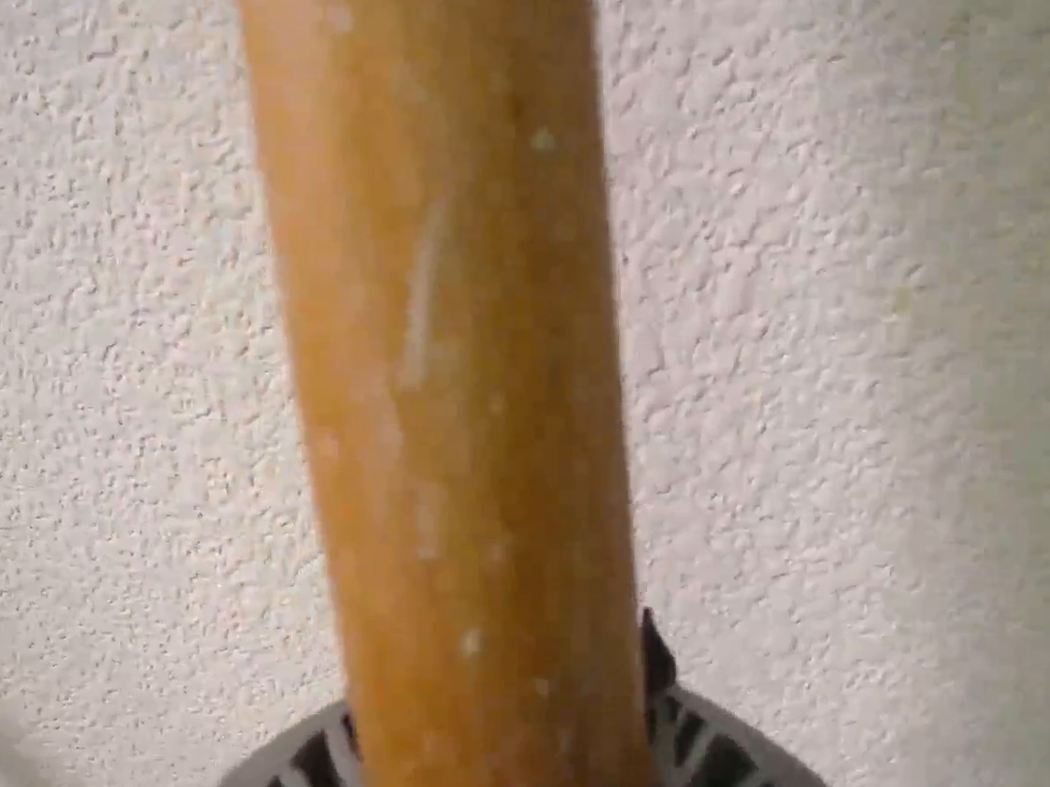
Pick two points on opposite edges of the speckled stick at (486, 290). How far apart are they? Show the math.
Physical size ~ 2.8 cm
Endpoints: (282, 312), (613, 278)
Size in pixels = sqrt((613 - 282)**2 + (312 - 278)**2) = 333 px
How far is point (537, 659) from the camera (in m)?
0.080
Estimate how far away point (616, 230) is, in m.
0.166
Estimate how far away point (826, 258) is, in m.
0.159
